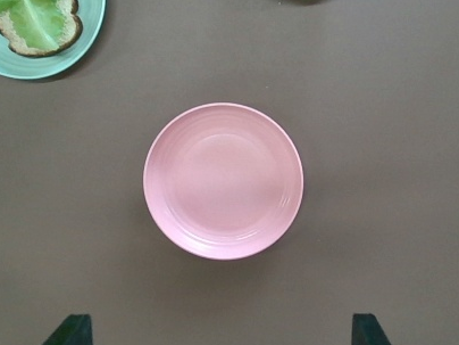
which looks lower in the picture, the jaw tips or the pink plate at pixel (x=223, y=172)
the jaw tips

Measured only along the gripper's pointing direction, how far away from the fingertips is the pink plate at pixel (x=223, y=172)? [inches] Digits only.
15.9

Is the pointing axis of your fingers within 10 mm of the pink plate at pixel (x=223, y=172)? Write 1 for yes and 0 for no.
0

